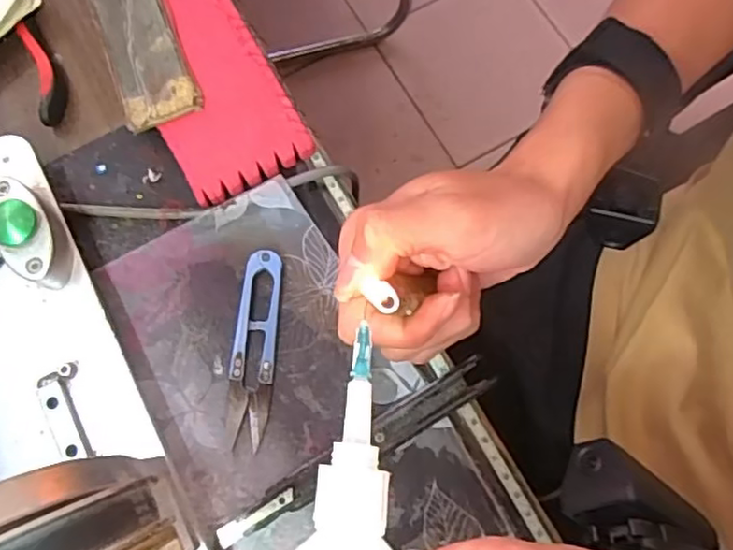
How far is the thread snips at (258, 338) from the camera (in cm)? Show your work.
Edge pixels: (261, 249), (236, 445)
Physical span: about 10.5 cm
Apparent span = sqrt((261 - 236)^2 + (445 - 249)^2) = 198 px
Focal length: about 630 px
Distance = focal length * physical span / apparent span = 630 * 10.5 / 198 = 33.4 cm
